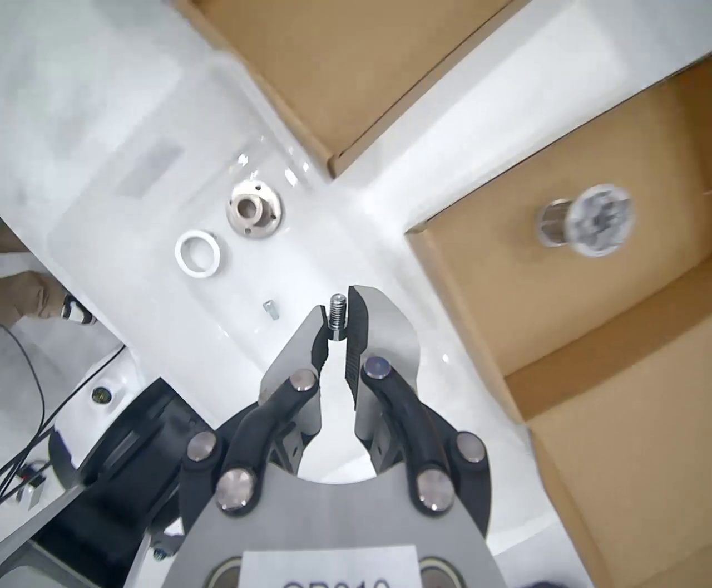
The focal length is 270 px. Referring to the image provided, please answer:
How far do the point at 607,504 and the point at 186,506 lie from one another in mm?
355

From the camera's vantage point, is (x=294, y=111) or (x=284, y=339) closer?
(x=294, y=111)

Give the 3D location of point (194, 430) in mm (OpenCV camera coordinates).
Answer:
(-371, 338, 653)

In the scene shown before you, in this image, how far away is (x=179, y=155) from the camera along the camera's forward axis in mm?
265

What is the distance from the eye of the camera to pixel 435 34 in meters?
0.232

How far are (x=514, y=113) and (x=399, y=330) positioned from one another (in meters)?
0.278

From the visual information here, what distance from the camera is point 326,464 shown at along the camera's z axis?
0.349m

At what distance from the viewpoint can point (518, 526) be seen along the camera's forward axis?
0.367 metres

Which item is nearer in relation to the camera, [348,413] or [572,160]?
[572,160]

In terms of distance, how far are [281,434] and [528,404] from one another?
0.927 ft

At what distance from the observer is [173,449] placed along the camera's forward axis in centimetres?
63.6

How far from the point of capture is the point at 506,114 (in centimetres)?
24.6

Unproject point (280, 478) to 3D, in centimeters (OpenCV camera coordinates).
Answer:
(-1.5, 4.3, 6.1)

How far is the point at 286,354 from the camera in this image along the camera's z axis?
9.8cm

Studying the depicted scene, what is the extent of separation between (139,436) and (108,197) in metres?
0.627

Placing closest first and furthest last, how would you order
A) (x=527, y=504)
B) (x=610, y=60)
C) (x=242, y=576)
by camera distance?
(x=242, y=576), (x=610, y=60), (x=527, y=504)

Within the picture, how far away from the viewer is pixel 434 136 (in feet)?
0.830

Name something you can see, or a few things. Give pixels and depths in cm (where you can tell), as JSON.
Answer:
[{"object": "metal flange", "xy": [255, 209], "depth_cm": 26.4}, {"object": "small silver bolt", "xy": [336, 322], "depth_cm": 12.0}, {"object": "white ring", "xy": [197, 255]}, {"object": "clear plastic bin", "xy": [167, 183]}, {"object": "small screw", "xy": [272, 310], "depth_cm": 29.9}]
